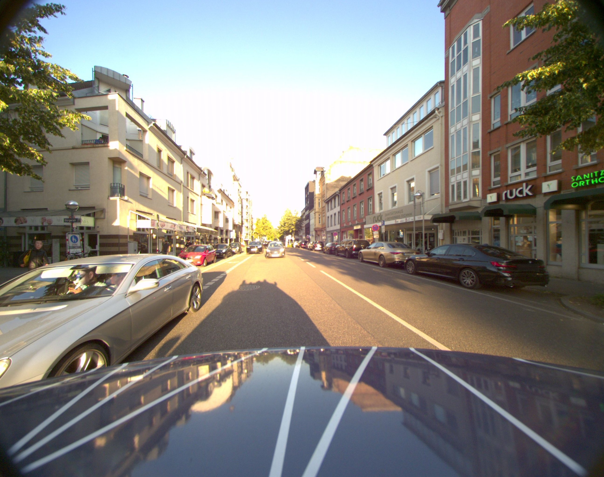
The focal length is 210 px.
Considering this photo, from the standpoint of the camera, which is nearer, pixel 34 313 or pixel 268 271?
pixel 34 313

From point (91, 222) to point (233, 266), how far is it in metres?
8.61

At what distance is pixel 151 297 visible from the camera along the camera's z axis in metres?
2.91

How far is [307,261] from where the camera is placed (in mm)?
16410

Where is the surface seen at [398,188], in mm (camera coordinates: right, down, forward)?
(8240, -4518, 18380)

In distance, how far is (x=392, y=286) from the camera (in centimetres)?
733

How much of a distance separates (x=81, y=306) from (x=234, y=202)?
155ft

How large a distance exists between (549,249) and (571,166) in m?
3.15

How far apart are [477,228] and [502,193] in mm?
2100

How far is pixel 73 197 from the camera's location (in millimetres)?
13044

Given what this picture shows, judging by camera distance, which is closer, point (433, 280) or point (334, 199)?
point (433, 280)

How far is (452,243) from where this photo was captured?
12.8m

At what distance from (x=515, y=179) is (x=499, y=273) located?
6596 millimetres

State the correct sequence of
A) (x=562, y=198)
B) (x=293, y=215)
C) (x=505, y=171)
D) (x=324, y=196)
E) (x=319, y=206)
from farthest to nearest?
(x=293, y=215)
(x=319, y=206)
(x=324, y=196)
(x=505, y=171)
(x=562, y=198)

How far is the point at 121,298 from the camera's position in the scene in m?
3.23

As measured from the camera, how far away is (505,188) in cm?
976

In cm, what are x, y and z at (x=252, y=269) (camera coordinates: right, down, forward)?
(-296, 167, 1232)

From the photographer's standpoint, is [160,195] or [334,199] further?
[334,199]

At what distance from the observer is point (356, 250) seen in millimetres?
17972

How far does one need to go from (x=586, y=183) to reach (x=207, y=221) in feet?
99.6

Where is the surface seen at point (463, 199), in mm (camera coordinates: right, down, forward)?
(9797, -2551, 12945)

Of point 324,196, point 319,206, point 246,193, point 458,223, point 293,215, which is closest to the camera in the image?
point 458,223

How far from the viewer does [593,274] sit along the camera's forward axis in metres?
7.09
